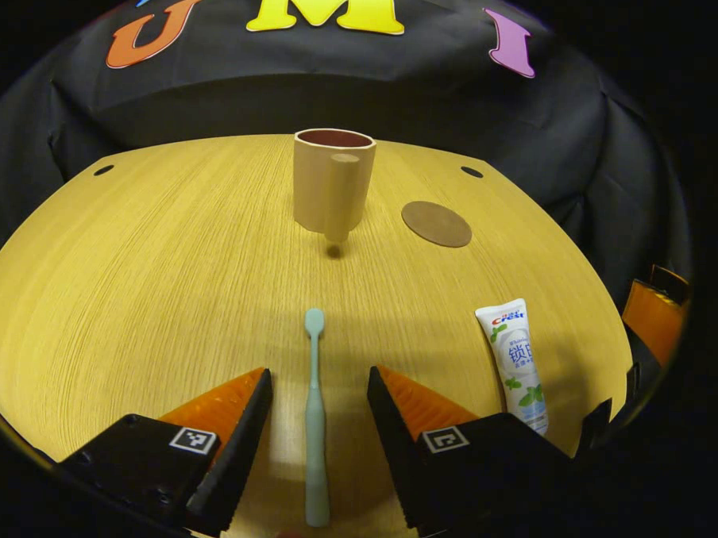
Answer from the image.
- Let me know the depth of the spot at pixel column 180, row 288. (Unit: m)
= 0.166
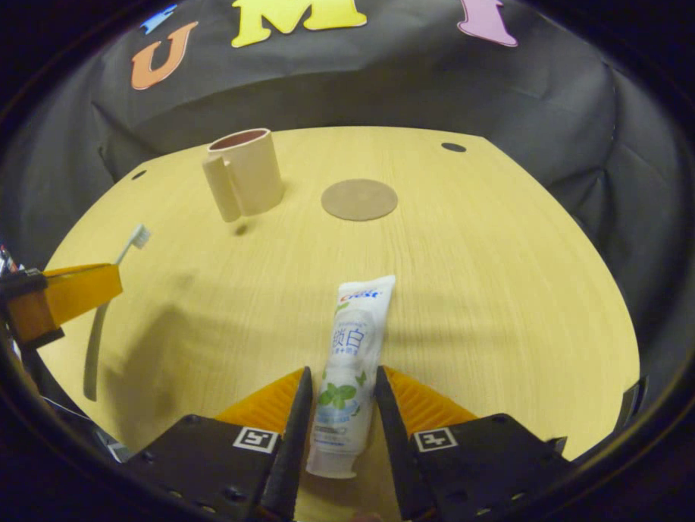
- Let me know the depth of the spot at pixel column 336, row 307. (Unit: m)
= 0.184
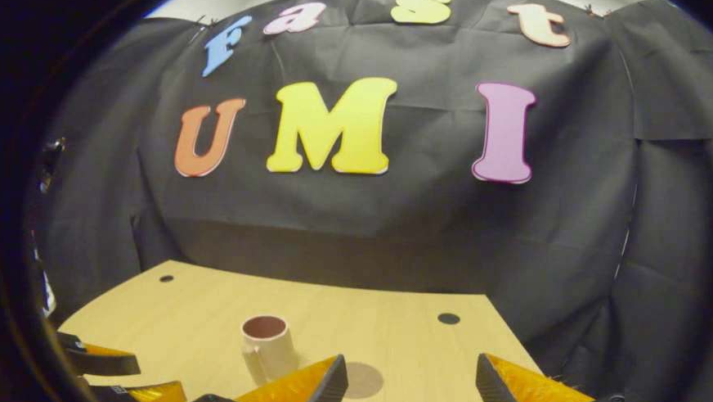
- Let me know the depth of the spot at pixel column 270, row 333. (Unit: m)
= 0.356
